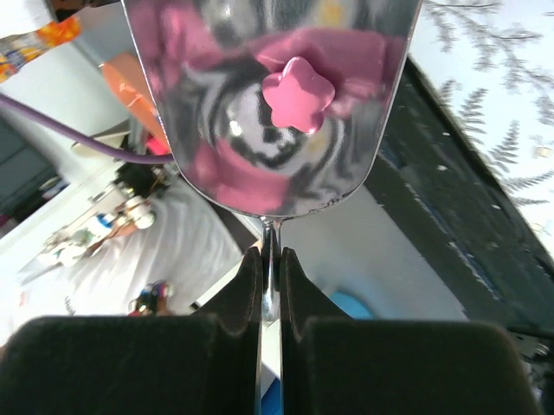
Input: Give me the range from the camera to point (359, 285). Tell me briefly.
Output: Looking through the camera, point (359, 285) is about 58.9 cm away.
Input: Tell me the distance from the camera to point (307, 260). Tell me briefly.
Output: Point (307, 260) sits 67.6 cm from the camera.
Input: please estimate depth for point (263, 184)
Tell me briefly.
Output: From the lens, point (263, 184) is about 11.7 cm away.
Input: Is it point (156, 274) or point (518, 138) that's farther from the camera? Use a full sentence.
Output: Seen from the camera, of point (156, 274) and point (518, 138) the further one is point (156, 274).
